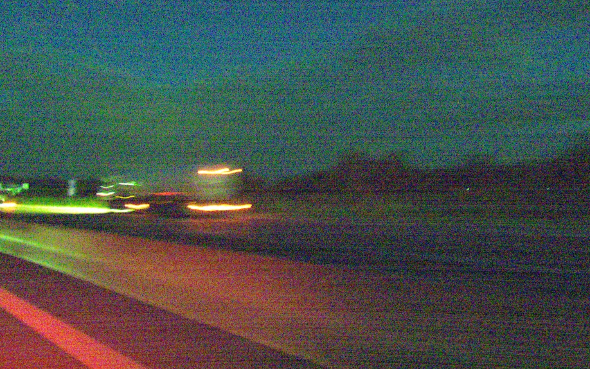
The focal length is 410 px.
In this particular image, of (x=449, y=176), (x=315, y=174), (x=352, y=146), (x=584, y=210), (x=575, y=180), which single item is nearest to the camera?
(x=584, y=210)

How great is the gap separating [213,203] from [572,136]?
23.3 metres

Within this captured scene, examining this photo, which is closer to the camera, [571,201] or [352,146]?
[571,201]

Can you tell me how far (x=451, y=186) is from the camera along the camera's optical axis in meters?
31.8

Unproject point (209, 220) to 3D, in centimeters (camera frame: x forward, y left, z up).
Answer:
(2396, 505, -208)

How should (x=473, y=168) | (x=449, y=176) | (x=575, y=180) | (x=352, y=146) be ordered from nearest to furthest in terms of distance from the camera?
1. (x=575, y=180)
2. (x=473, y=168)
3. (x=449, y=176)
4. (x=352, y=146)

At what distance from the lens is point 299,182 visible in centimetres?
4098

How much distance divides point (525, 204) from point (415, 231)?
33.5 feet

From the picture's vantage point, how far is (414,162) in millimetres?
36105

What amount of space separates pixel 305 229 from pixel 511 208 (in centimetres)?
1267

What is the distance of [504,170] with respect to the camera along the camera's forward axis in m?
27.8

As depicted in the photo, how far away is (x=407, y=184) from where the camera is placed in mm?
35352

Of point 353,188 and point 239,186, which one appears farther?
point 353,188

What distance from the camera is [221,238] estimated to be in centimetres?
1471

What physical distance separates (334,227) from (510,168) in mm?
16031

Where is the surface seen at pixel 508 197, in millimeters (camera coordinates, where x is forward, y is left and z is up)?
(24239, -12634, -747)

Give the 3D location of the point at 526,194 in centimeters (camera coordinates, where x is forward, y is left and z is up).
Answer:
(2430, -1370, -60)

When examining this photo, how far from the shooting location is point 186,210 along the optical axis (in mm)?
25536

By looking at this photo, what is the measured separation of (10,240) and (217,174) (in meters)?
13.8

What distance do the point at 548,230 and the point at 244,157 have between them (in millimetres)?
15220

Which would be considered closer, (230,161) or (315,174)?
(230,161)

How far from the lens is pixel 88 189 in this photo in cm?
7335

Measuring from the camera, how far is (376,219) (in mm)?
24254
